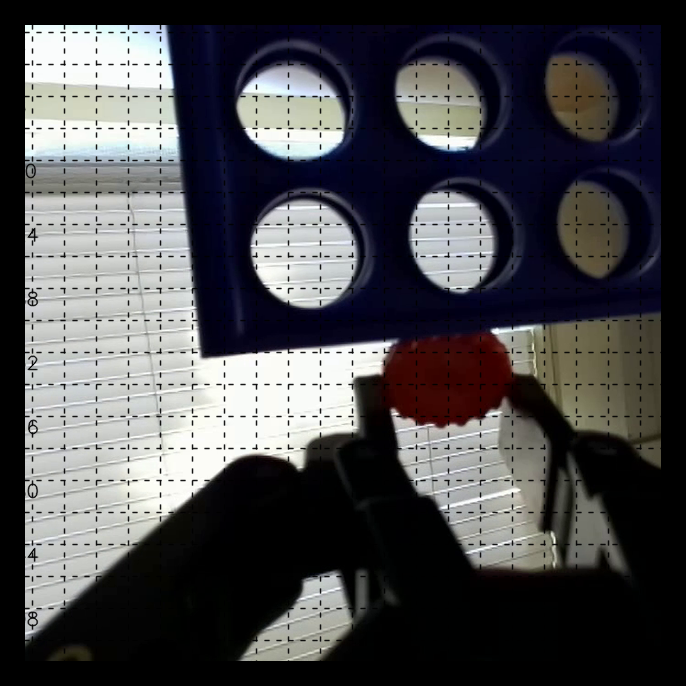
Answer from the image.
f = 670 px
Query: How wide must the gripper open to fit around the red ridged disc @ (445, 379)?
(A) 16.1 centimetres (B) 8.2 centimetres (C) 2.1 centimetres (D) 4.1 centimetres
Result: (C) 2.1 centimetres
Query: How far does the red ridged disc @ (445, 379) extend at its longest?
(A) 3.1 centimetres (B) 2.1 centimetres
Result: (A) 3.1 centimetres
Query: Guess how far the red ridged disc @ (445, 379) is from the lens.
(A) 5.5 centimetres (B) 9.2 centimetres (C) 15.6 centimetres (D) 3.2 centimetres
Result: (C) 15.6 centimetres
